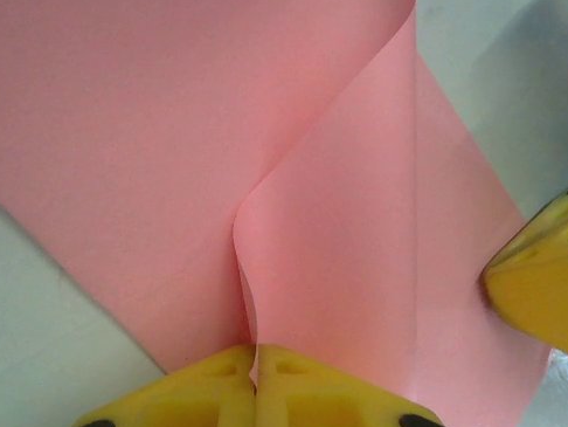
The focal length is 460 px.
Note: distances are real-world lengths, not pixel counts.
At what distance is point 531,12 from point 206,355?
14.0 cm

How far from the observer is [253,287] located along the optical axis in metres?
0.09

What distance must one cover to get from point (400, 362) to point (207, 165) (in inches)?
2.54

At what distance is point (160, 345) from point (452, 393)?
3.14 inches

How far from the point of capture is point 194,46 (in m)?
0.09

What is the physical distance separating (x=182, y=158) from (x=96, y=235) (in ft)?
0.07

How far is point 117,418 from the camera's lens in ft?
0.21

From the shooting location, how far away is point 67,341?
8.1 centimetres

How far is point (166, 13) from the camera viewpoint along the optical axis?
3.56 inches

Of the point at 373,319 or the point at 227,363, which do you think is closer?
the point at 227,363

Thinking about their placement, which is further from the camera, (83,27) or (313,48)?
(313,48)

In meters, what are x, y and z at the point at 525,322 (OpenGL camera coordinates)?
(0.060, -0.027, -0.119)

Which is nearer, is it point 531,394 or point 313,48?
point 313,48

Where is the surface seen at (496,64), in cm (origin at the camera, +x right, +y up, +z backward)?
(6.2, 4.4, -13.7)

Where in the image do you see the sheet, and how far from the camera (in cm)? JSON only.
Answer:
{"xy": [109, 117], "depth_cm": 8.5}

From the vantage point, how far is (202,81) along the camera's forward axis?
0.308 ft

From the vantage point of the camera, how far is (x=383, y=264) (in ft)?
0.36

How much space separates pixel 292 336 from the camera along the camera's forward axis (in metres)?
0.10
